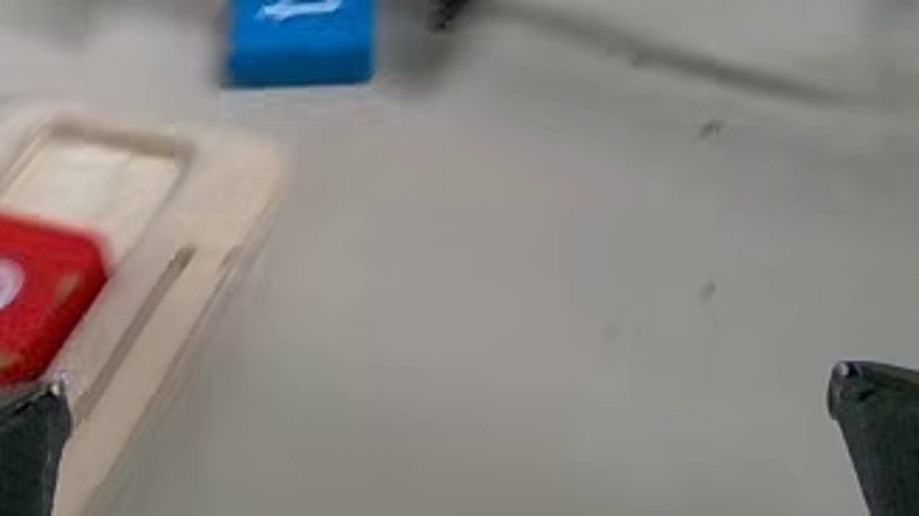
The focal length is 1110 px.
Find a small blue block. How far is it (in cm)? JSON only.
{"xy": [303, 26], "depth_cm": 23.2}
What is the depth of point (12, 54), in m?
0.245
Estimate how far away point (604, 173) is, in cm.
21.0
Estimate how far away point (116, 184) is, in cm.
21.2
